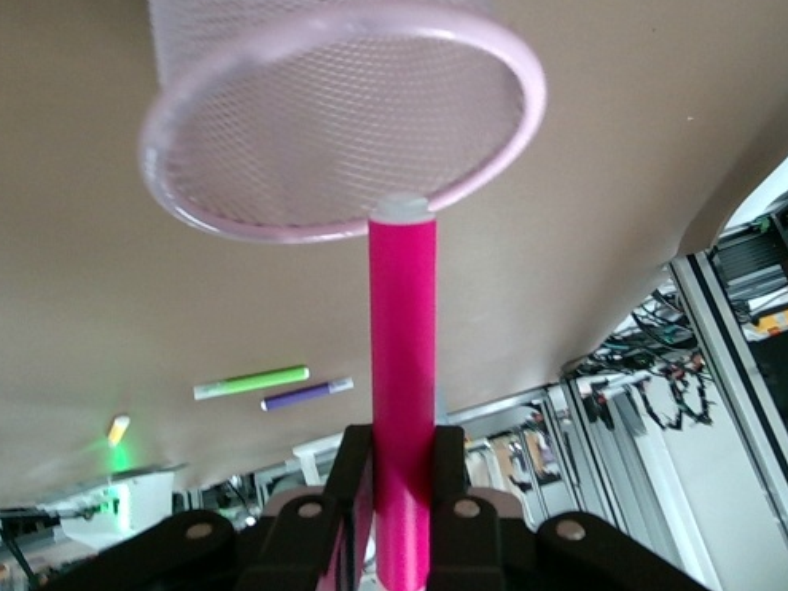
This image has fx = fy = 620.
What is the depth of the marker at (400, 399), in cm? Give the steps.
Actual span ≈ 1.5 cm
Edges: (373, 399), (435, 399)
Span in the image = 435 − 373 = 62 px
Depth = focal length × actual span / span in the image = 620 × 1.5 / 62 = 15.0 cm
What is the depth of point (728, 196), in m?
0.596
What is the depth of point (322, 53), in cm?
17.1
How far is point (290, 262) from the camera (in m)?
0.440
